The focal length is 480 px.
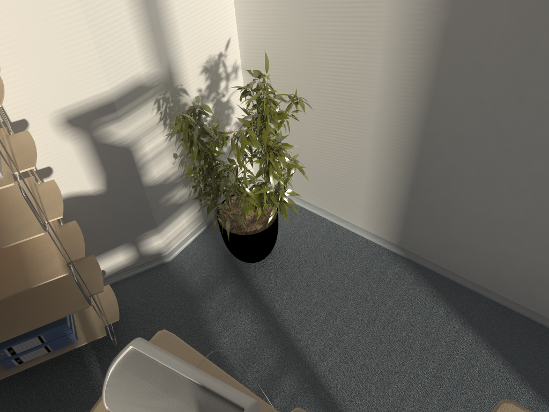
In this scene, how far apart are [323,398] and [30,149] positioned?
159 centimetres

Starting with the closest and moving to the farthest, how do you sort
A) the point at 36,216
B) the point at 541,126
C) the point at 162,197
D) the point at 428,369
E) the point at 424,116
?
the point at 36,216
the point at 541,126
the point at 424,116
the point at 428,369
the point at 162,197

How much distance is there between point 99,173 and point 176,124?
46 cm

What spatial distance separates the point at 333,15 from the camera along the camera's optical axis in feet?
6.66

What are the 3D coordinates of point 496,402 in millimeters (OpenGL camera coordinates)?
(978, -862, -2092)

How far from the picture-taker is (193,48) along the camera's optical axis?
224 cm

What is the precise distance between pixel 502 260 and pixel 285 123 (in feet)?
4.30

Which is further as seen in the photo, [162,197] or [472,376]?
[162,197]

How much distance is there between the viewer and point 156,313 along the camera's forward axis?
250 cm

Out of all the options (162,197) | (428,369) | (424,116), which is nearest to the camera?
(424,116)

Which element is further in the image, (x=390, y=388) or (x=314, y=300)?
(x=314, y=300)

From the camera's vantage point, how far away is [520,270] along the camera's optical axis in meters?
2.25

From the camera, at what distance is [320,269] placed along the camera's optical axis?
104 inches

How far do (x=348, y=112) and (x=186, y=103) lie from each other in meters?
0.80

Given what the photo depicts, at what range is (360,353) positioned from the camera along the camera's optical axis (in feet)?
7.49

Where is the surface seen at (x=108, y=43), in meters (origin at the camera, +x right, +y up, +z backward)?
(-0.65, 0.64, -1.86)

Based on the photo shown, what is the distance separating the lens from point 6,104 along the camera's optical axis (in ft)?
5.92

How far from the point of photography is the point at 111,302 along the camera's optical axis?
2.40 m

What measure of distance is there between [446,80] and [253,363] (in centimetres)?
153

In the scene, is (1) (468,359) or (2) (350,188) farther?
(2) (350,188)

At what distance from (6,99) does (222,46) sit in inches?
40.8

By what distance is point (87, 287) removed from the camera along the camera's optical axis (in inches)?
82.1

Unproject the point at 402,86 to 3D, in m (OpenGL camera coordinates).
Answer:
(0.55, 0.51, -2.03)
